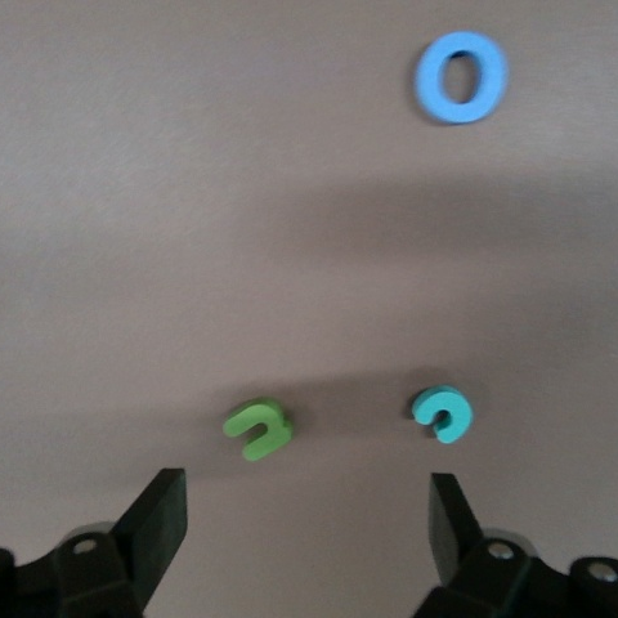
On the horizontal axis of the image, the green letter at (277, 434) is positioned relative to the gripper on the left.
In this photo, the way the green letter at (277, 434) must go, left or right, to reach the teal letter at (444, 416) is right.
